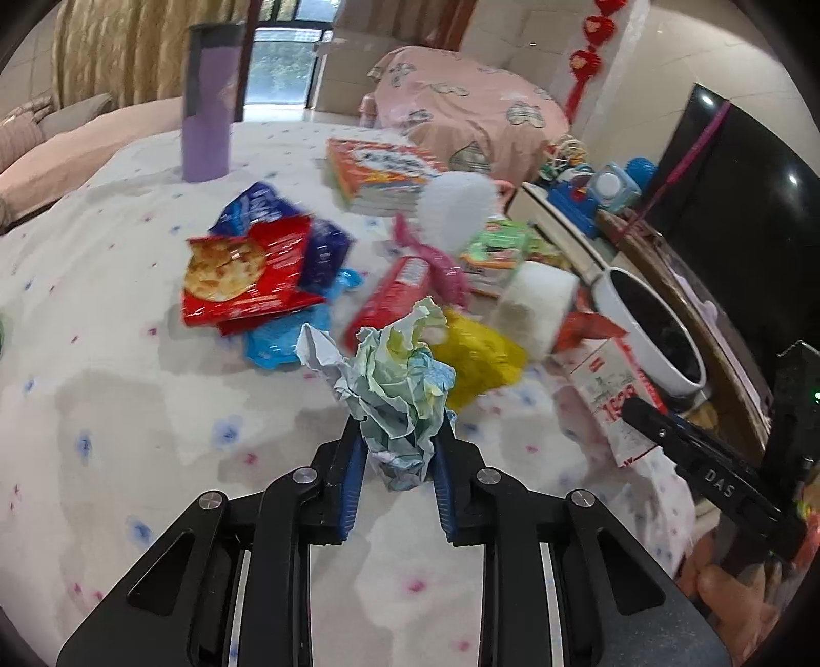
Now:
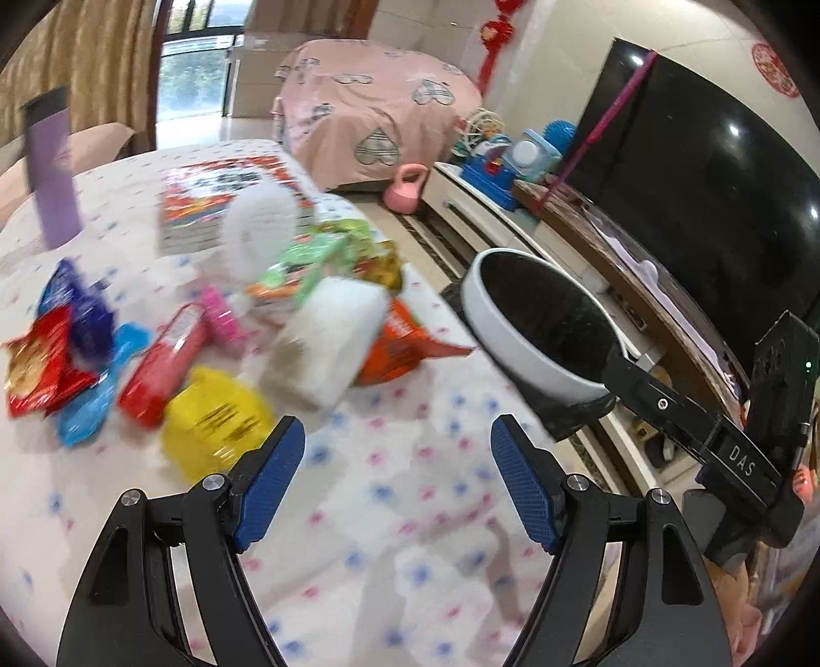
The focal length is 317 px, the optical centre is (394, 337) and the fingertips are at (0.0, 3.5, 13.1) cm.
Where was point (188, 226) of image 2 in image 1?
[380, 191]
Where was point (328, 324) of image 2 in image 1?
[544, 295]
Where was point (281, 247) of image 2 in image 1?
[474, 230]
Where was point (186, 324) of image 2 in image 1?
[417, 272]
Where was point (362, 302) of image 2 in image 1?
[565, 284]
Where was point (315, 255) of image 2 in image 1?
[509, 242]
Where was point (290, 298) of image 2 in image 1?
[505, 271]
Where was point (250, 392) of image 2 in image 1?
[498, 334]
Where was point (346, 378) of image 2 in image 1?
[553, 340]
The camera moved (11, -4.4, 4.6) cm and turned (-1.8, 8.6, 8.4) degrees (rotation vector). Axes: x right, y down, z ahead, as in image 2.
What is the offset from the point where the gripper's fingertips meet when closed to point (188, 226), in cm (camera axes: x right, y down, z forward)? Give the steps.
Same point in image 1: (380, 191)
Lens distortion: too large to triangulate
Estimated depth ≈ 23.2 cm
Right of the camera ≈ -18.8 cm
Down from the camera ≈ -10.1 cm
From the fingertips = (right, down, depth) − fingertips = (-18.8, -10.1, 23.2) − (0.0, 3.5, 13.1) = (-18.8, -13.6, 10.1) cm
Would the fingertips close on that exact spot? no
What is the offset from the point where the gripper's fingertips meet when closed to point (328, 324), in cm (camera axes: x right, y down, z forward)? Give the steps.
Same point in image 1: (544, 295)
Lens distortion: too large to triangulate
Estimated depth ≈ 18.2 cm
Right of the camera = (x − centre x) × depth ÷ focal length = (328 − 394) × 18.2 ÷ 317 = -3.8 cm
Down from the camera = (y − centre y) × depth ÷ focal length = (324 − 337) × 18.2 ÷ 317 = -0.7 cm
From the fingertips = (right, down, depth) − fingertips = (-3.8, -0.7, 18.2) − (0.0, 3.5, 13.1) = (-3.8, -4.2, 5.1) cm
Would the fingertips close on that exact spot? no
